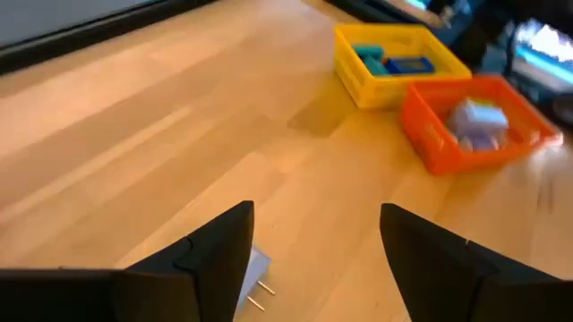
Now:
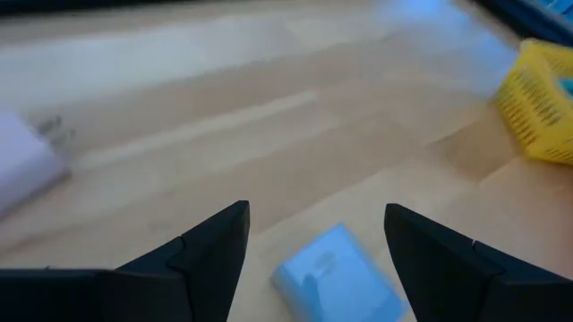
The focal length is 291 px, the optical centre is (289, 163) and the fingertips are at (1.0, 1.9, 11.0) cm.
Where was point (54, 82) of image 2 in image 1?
out of view
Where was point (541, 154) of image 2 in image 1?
[365, 105]
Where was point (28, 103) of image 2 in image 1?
out of view
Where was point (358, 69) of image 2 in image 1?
[223, 76]
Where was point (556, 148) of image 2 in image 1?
[371, 99]
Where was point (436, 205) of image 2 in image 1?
[297, 165]
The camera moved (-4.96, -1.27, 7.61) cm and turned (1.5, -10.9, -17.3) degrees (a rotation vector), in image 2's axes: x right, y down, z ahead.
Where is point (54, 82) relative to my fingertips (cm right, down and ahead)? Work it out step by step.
Match in image 1: out of view, so can't triangulate
Depth by eye ≈ 20.2 cm
Right of the camera ≈ -16.6 cm
Down from the camera ≈ -5.7 cm
Offset = (right, down, depth) - fingertips = (-16.6, -5.7, 20.2) - (1.0, 1.9, 11.0) = (-17.6, -7.6, 9.2) cm
If I closed now, would that point be between the fingertips? no
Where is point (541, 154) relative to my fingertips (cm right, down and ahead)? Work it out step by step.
Match in image 1: (365, 105)
Lens distortion: small
Without the rotation = (365, 105) rotated by (-1.5, 10.9, 17.3) degrees = (441, 144)
Shift in x = 441 - 541 = -100 px
Pixels from centre = 441 - 289 = 152 px
Depth = (focal length × move right - pixels from centre × move ahead) / shift = (291 × (-4.96) - 152 × 7.61) / (-100) = (-1443.36 - 1156.72) / (-100) = -2600.08 / (-100) = 26.0 cm
Right of the camera ≈ 22.8 cm
Down from the camera ≈ -0.9 cm
Offset = (right, down, depth) - fingertips = (22.8, -0.9, 26.0) - (1.0, 1.9, 11.0) = (21.8, -2.8, 15.0) cm
If I closed now, would that point be between the fingertips? no
